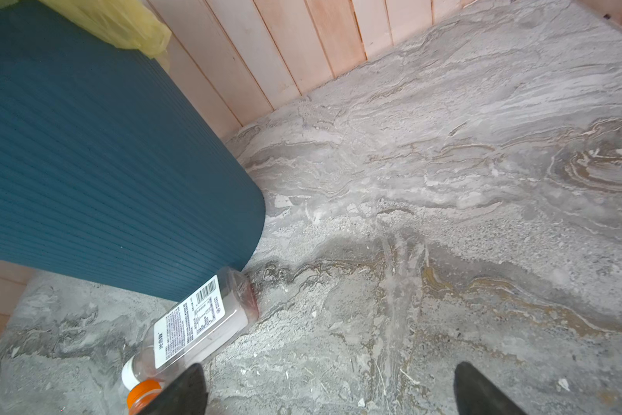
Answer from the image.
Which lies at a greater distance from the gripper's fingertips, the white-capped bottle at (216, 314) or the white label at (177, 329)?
the white label
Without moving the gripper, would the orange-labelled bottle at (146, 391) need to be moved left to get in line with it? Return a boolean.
false
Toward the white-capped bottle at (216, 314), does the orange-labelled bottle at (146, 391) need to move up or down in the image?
up
